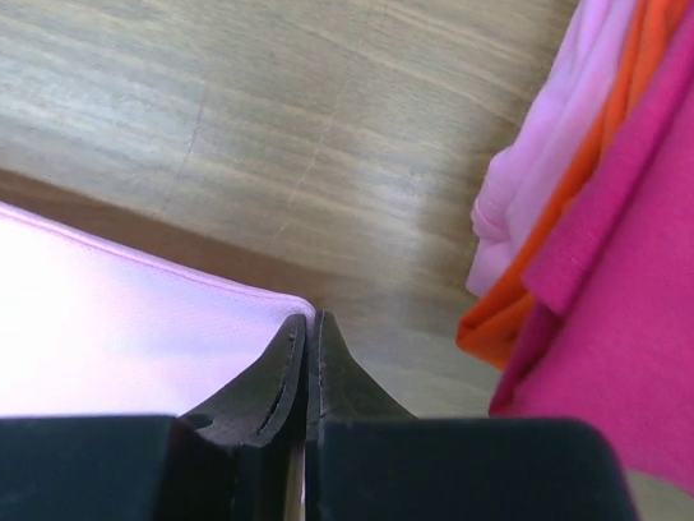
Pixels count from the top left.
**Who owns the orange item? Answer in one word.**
Unknown

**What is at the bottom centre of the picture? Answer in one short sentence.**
It is a dark gripper with its jaws closed.

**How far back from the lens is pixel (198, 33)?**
approximately 188 mm

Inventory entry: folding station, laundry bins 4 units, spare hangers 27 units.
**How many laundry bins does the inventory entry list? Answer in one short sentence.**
The entry lists 4 laundry bins.

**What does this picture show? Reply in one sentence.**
A dark gripper holds the corner of a pale pink cloth over a wood-grain surface, with folded magenta, orange and light pink fabric at the right.

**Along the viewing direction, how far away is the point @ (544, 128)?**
approximately 172 mm

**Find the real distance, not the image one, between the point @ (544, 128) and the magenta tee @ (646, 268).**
approximately 71 mm

